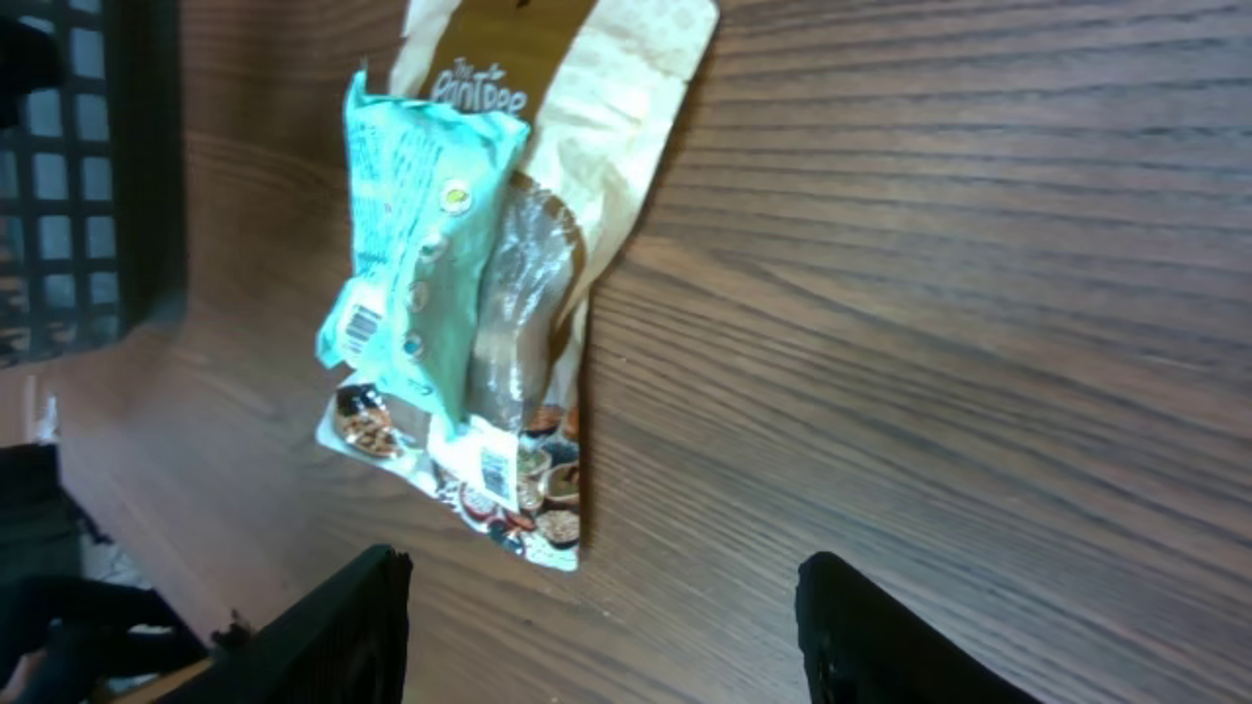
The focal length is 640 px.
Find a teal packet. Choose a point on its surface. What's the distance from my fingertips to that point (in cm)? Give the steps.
Where the fingertips would meet: pixel (619, 582), depth: about 9.5 cm
Teal packet: pixel (433, 155), depth: about 21.5 cm
Forward = object depth - fingertip depth = 21.5 - 9.5 = 12.0 cm
Right of the fingertips: about -6.3 cm
Down from the fingertips: about -10.0 cm
Total distance = sqrt(forward^2 + right^2 + down^2) = sqrt(12.0^2 + (-6.3)^2 + (-10.0)^2) = 16.8 cm
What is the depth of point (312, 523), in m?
0.405
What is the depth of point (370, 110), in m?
0.225
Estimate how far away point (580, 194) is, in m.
0.212
